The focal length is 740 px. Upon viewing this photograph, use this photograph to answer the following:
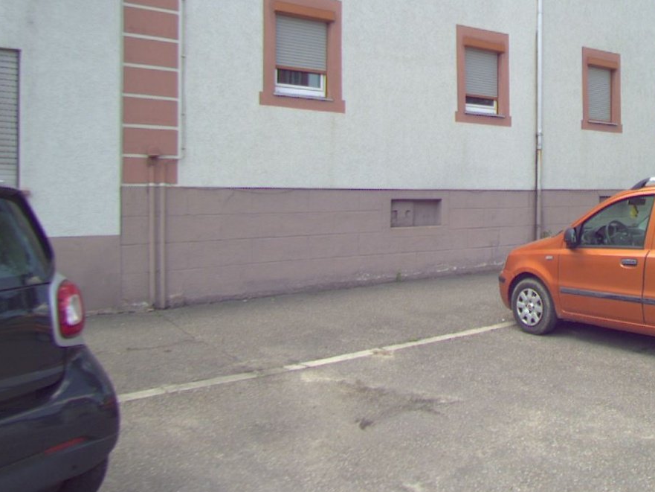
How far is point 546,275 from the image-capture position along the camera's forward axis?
22.9ft

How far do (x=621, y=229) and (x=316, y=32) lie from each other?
16.2 ft

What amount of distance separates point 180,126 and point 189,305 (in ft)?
6.53

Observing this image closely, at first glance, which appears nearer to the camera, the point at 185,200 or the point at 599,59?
the point at 185,200

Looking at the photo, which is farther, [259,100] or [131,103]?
[259,100]

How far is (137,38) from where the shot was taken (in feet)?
28.0

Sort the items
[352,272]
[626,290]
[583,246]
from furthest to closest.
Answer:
1. [352,272]
2. [583,246]
3. [626,290]

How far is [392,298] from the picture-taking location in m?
9.09

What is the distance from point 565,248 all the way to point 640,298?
955 millimetres

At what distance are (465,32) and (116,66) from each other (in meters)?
5.29

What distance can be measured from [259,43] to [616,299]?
17.7ft

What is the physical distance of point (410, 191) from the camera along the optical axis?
10686mm

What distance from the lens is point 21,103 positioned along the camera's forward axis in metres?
7.99

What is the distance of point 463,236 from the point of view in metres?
11.3

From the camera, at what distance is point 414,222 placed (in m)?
10.9

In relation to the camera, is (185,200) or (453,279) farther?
(453,279)

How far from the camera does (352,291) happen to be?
9702mm

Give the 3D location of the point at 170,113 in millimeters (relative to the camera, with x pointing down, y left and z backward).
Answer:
(-1469, 1757, -8795)

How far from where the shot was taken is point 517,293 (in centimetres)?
740

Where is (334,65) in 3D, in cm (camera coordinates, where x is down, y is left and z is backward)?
(-232, -10, -988)

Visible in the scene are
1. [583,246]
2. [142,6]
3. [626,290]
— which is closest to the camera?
[626,290]

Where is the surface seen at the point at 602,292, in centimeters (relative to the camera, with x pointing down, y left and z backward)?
(42, -248, -642)

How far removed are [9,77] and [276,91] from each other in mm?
2957
